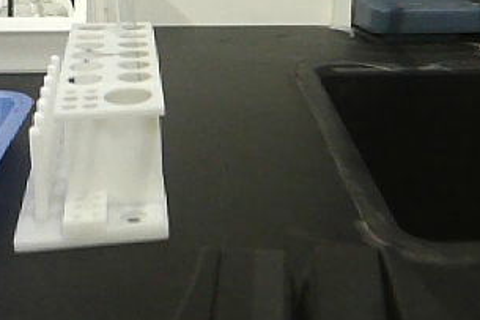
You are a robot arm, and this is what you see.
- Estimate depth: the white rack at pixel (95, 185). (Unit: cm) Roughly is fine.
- 54 centimeters
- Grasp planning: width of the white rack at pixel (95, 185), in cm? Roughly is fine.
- 8 centimeters
